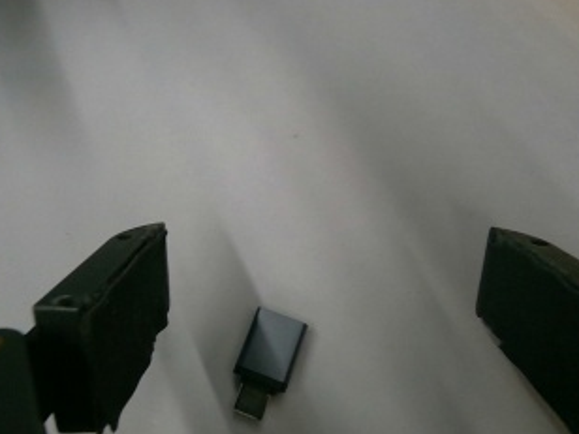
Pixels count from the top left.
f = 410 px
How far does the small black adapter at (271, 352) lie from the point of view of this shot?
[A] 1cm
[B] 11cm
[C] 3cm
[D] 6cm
B
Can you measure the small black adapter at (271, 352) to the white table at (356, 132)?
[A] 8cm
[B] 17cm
A
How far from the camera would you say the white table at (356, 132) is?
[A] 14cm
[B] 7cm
A
